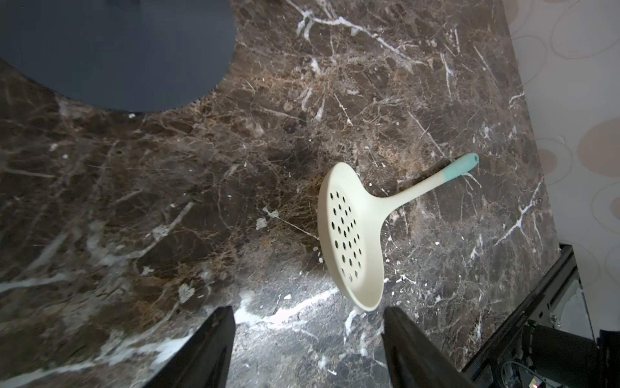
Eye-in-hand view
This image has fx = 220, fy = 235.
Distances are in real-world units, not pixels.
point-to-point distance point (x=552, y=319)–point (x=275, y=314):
19 inches
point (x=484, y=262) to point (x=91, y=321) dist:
16 inches
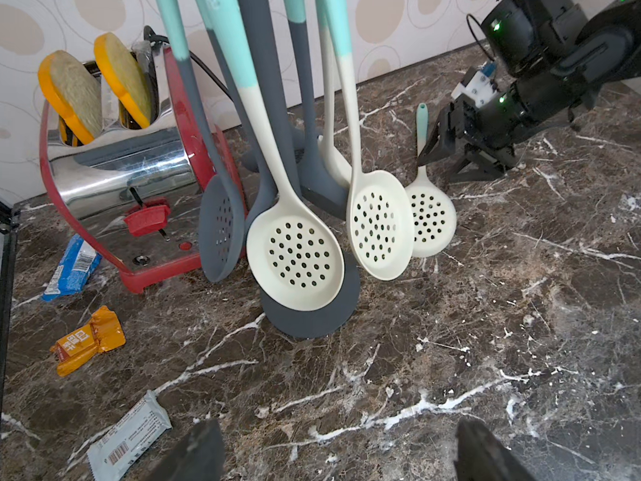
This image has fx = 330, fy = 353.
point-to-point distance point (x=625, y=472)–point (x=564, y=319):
6 inches
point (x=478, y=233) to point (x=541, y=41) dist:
9 inches
